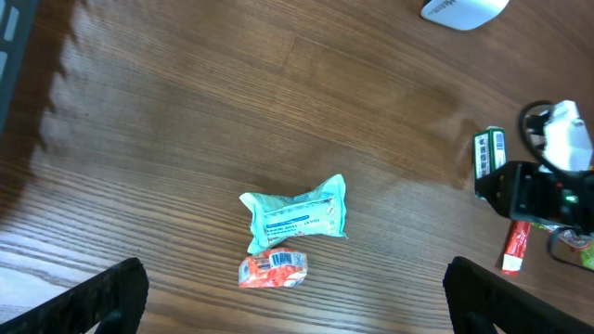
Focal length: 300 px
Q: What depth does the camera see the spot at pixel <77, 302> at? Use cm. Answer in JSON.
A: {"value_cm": 6.7}
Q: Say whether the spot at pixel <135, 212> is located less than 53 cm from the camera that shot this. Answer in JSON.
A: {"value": true}
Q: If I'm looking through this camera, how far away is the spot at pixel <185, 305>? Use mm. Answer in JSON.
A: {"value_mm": 353}
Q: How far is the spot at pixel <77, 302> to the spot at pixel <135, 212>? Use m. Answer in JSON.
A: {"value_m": 0.291}
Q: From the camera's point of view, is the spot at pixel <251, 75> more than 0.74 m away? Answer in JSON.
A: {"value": false}
